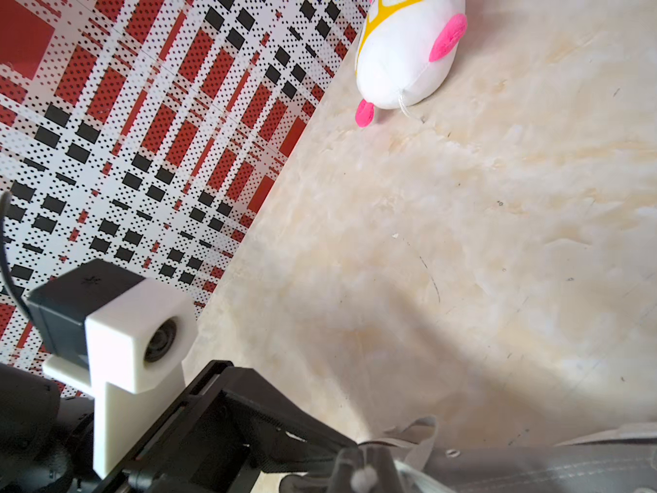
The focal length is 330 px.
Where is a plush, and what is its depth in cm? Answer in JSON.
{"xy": [411, 31], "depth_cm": 29.1}
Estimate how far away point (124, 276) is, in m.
0.133
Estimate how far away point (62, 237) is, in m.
0.488
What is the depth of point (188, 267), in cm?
60.3
